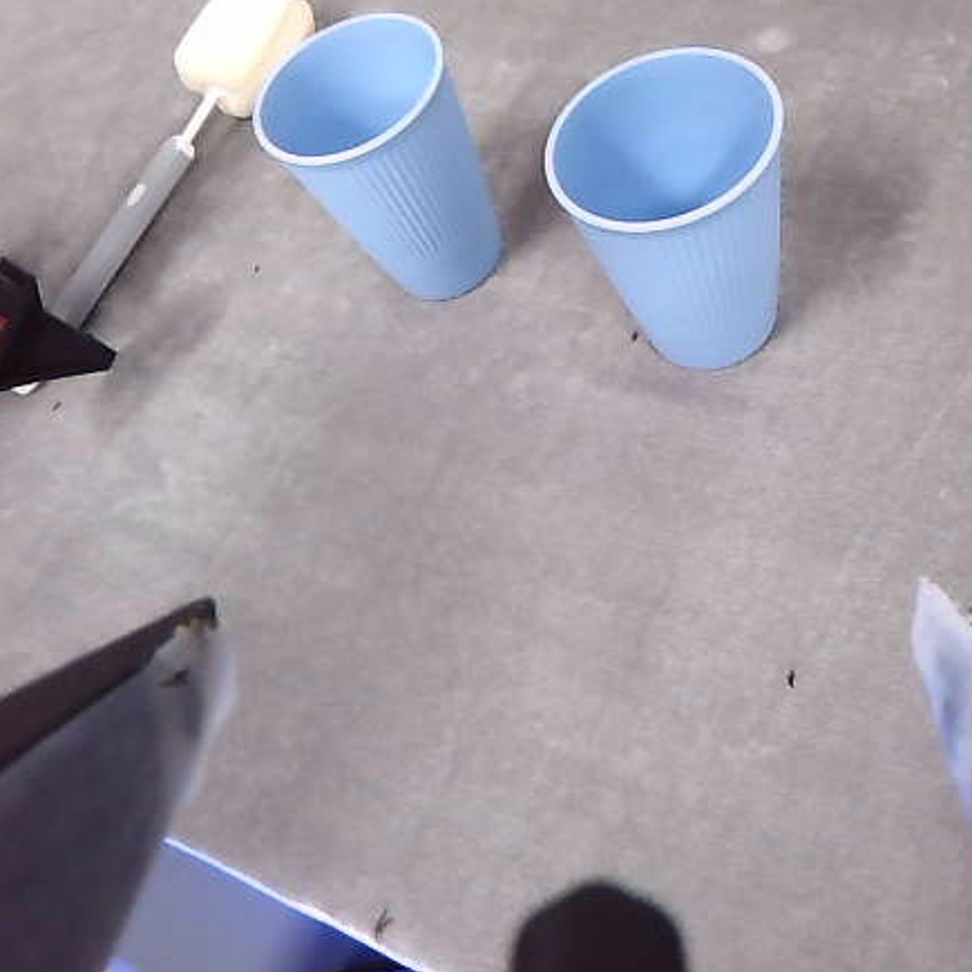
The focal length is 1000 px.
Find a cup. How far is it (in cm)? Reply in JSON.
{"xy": [358, 115], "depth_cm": 45.1}
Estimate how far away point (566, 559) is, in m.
0.396
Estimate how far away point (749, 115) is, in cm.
35.9
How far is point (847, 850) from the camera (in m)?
0.319
